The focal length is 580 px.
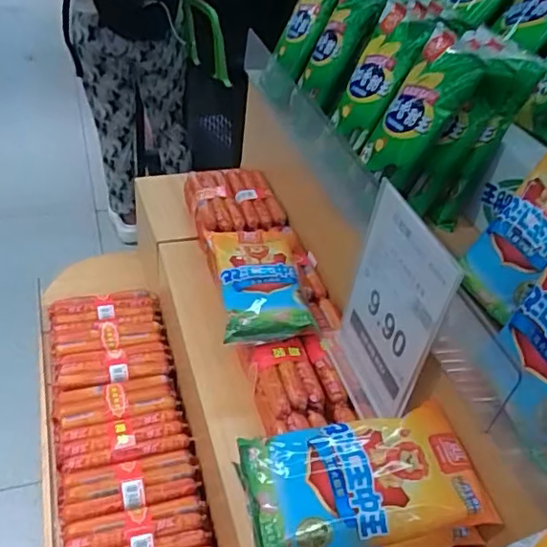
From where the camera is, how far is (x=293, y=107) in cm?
91.6

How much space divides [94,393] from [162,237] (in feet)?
0.910

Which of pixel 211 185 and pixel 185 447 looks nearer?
pixel 185 447

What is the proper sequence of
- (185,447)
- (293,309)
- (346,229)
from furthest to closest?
1. (346,229)
2. (185,447)
3. (293,309)

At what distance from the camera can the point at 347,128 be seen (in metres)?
0.754

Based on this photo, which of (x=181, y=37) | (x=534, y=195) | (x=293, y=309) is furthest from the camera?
(x=181, y=37)

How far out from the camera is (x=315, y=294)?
79.0 centimetres

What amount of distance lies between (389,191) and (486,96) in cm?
14.9

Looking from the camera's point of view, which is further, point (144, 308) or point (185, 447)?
point (144, 308)

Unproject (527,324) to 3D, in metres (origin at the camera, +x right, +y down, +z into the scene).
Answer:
(0.201, 0.041, 0.464)

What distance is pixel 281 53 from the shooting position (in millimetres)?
944

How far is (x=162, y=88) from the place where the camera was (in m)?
2.334

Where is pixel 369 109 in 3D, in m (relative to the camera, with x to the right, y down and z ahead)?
(0.118, -0.202, 0.724)

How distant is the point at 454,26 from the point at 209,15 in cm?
171.7

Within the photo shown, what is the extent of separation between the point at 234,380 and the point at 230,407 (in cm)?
4.3

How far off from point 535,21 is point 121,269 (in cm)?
87.8

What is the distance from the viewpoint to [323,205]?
104.4 cm

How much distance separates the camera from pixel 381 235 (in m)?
0.586

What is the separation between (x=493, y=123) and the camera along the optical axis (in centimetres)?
63.2

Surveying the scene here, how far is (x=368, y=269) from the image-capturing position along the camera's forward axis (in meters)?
0.620

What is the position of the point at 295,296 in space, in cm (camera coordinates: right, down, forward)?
(2.8, 2.9, 71.8)

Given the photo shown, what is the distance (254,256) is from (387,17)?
0.344m
